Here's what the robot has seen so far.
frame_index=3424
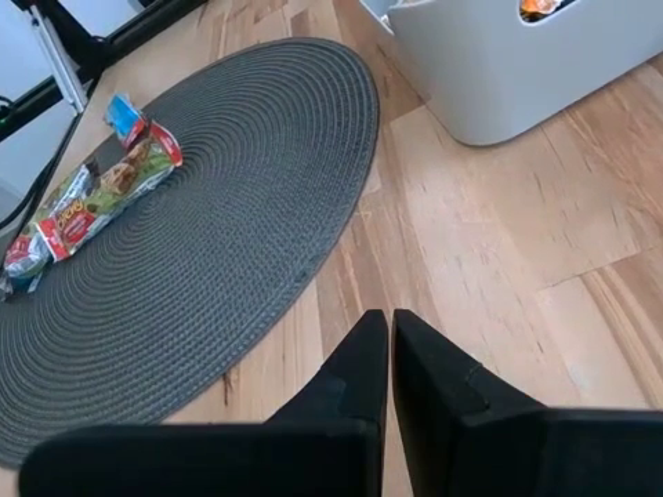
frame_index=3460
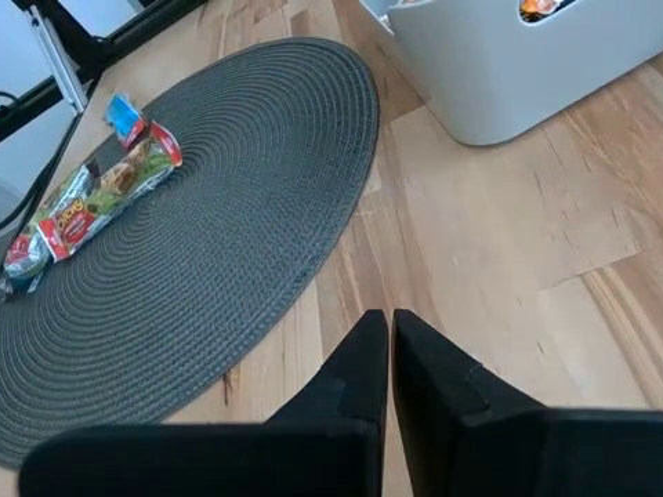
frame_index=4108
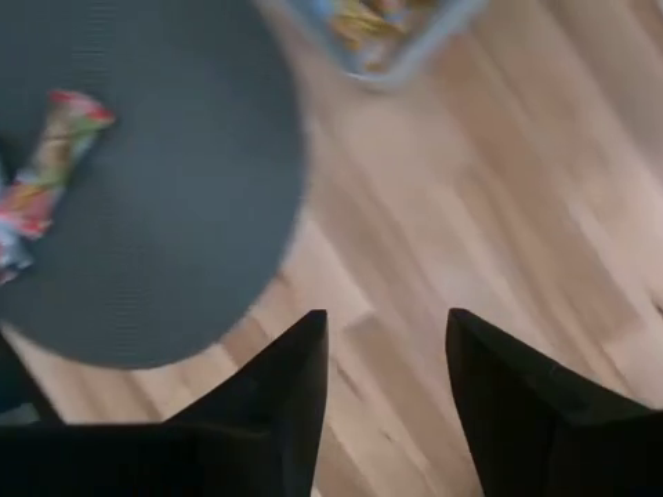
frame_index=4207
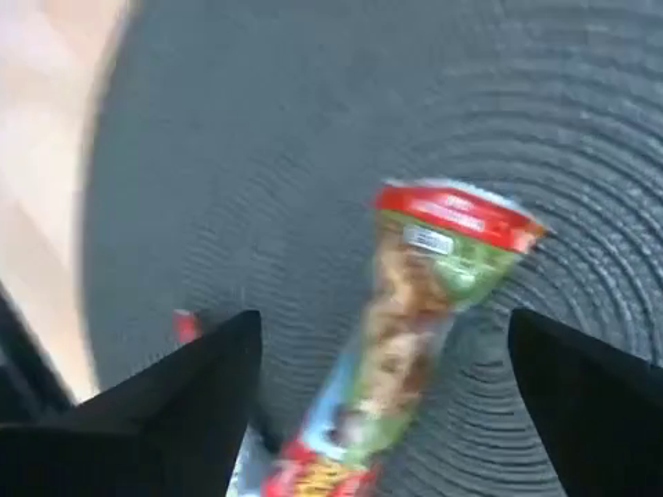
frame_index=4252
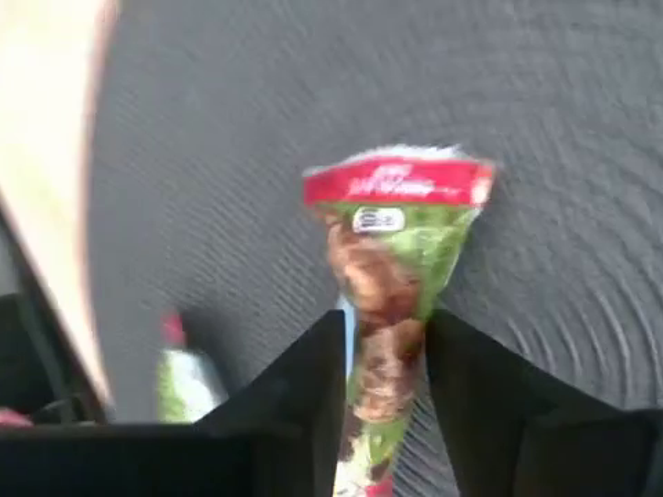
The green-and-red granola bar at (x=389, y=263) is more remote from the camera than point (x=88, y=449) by 62 millimetres.
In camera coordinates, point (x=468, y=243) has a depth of 108 millimetres.
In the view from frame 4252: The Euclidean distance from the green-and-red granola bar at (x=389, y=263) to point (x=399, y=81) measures 47 millimetres.
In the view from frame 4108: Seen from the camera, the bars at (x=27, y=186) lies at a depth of 376 millimetres.
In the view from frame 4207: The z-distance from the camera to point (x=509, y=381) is 126 millimetres.
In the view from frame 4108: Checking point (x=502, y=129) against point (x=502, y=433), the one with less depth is point (x=502, y=433).
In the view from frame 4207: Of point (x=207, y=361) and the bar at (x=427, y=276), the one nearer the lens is point (x=207, y=361).
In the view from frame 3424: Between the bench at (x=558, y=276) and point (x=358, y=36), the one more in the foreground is the bench at (x=558, y=276).
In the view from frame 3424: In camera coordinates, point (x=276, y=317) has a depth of 219 millimetres.
